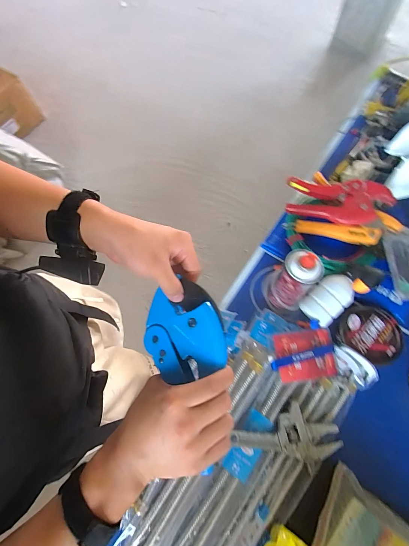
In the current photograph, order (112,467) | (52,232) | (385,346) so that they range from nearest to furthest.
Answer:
(112,467)
(52,232)
(385,346)

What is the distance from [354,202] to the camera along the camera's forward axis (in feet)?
1.95

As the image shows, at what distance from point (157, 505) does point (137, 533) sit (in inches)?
1.91

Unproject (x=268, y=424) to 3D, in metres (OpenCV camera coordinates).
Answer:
(0.117, 0.278, 0.504)

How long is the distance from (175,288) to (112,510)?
8.80 inches

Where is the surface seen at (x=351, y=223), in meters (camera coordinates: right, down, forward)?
(0.323, -0.109, 0.601)

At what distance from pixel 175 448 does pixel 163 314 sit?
13.8 centimetres

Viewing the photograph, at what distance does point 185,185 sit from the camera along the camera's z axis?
1.74 metres

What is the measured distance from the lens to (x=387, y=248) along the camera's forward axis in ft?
1.97

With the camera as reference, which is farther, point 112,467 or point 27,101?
point 27,101

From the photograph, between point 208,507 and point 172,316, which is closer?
point 172,316

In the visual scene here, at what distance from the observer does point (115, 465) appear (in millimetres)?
272

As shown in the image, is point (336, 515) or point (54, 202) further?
point (336, 515)

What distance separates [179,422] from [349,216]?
0.55 metres

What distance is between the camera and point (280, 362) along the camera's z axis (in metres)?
0.52

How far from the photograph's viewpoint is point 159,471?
0.28 meters

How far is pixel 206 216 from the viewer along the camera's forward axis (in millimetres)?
1629

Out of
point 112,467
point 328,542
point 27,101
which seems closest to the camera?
point 112,467

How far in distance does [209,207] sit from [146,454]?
4.915ft

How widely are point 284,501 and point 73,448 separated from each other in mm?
361

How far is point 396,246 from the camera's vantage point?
608mm

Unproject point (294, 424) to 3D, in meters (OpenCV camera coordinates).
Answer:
(0.163, 0.275, 0.496)

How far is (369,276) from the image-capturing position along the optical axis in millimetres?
551
